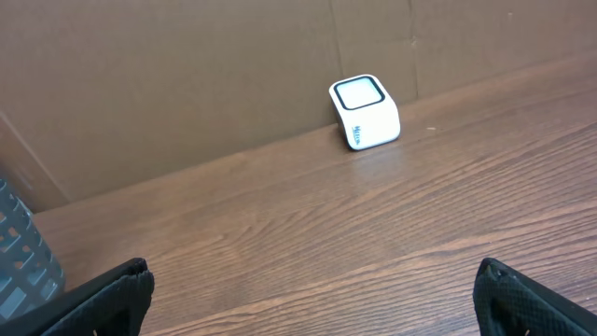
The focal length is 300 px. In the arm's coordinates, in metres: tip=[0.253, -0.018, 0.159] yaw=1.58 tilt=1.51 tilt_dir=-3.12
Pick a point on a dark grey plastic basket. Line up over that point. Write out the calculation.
Dark grey plastic basket: at (32, 274)
Where the gripper would land: below the picture
Error right in the picture ≈ -0.299 m
Error up in the picture ≈ 0.142 m
Picture right, in the arm's axes = (cos(yaw), sin(yaw)) = (cos(1.58), sin(1.58)) = (-0.009, 1.000)
Picture up, in the arm's axes = (-sin(yaw), cos(yaw)) = (-1.000, -0.009)
Move = error right · picture right + error up · picture up = -0.299 · (-0.009, 1.000) + 0.142 · (-1.000, -0.009) = (-0.139, -0.300) m
Target = tip + move = (0.253, -0.018) + (-0.139, -0.300) = (0.114, -0.318) m
Length of the move = √((-0.139)² + (-0.300)²) = 0.331 m
Lined up before moving (within 0.02 m)? 0.331 ≥ 0.02, so no
